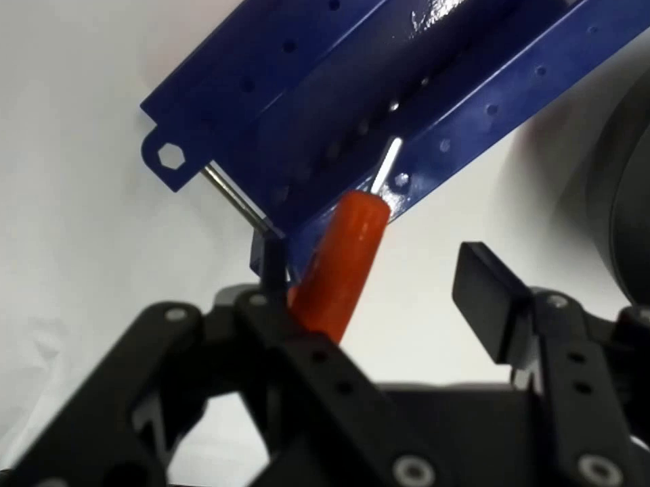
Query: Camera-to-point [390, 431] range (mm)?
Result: 74
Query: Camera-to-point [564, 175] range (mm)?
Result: 305
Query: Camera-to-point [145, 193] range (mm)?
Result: 286
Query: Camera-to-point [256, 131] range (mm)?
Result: 255
